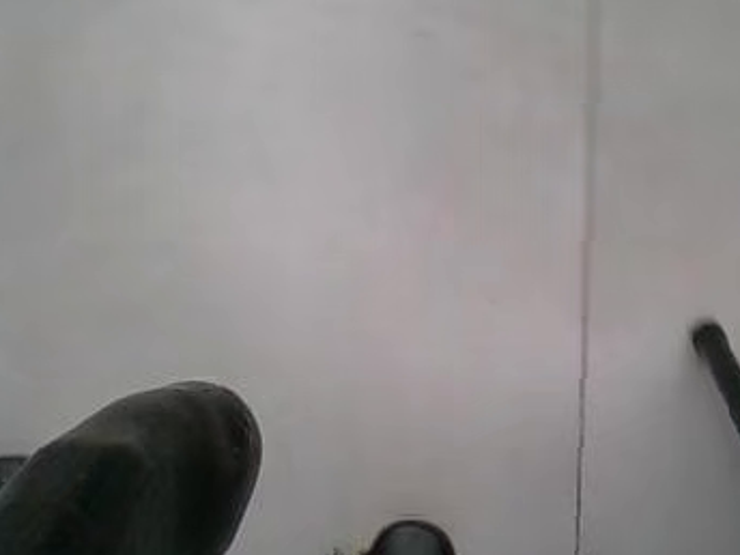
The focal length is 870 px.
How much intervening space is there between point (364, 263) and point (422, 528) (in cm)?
20.6

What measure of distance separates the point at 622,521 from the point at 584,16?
15.13 inches

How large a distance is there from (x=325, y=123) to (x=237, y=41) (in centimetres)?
9.4

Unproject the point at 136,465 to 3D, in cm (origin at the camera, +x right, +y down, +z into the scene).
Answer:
(-2.0, 1.7, 7.8)

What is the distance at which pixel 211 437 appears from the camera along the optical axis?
0.096m

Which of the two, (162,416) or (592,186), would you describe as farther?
(592,186)

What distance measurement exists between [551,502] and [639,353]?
0.425 feet

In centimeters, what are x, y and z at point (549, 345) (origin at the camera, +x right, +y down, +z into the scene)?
(13.5, 5.1, 64.5)

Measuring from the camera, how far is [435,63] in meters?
0.678

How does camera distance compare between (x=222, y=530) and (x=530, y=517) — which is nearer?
(x=222, y=530)

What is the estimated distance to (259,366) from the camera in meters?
0.676

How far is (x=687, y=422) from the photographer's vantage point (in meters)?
0.628

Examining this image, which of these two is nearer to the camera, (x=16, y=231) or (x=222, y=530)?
(x=222, y=530)

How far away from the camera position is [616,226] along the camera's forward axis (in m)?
0.646

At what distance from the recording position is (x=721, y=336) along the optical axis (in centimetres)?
62.5

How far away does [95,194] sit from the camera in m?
0.703

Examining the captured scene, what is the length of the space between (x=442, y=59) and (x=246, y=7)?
0.157m

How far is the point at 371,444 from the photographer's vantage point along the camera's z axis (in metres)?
0.659

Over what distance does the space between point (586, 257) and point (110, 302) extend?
0.366 m

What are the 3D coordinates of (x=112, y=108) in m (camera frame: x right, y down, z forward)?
(-0.197, -0.130, 0.707)

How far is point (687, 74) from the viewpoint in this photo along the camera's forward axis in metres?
0.649
